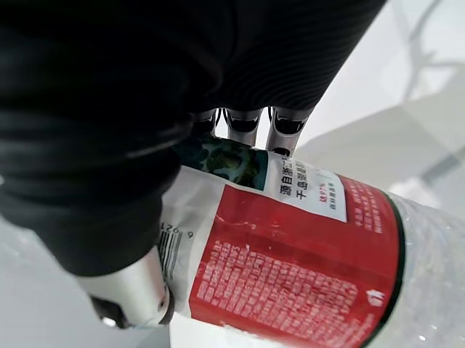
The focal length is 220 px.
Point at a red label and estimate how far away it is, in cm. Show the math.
Location: (291, 275)
Opposite edges: (211, 232), (399, 282)
Size in the image = √((399 − 211)² + (282 − 232)²) = 195 px
Actual size ≈ 7.3 cm
Distance = focal length × actual size / size in the image = 220 × 7.3 / 195 = 8.2 cm
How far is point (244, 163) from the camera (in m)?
0.096
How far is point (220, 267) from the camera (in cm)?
8.3
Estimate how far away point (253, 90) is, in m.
0.070
